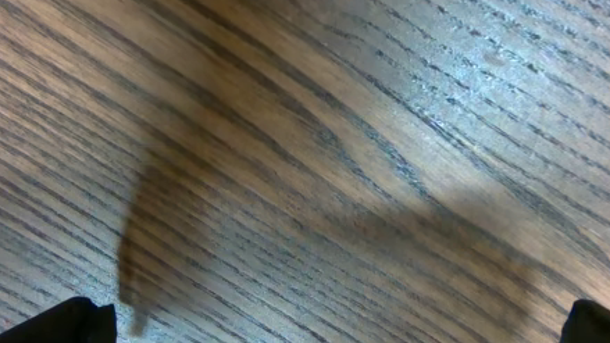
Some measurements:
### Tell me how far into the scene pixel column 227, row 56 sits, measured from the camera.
Its depth is about 0.090 m.

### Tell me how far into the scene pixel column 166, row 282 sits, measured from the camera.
Its depth is about 0.104 m.

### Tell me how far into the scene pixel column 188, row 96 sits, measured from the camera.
Its depth is about 0.093 m.

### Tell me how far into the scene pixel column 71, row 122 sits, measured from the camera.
Its depth is about 0.095 m.

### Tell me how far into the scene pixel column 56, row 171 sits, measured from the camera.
Its depth is about 0.098 m.

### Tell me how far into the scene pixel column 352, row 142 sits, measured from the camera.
Its depth is about 0.094 m.

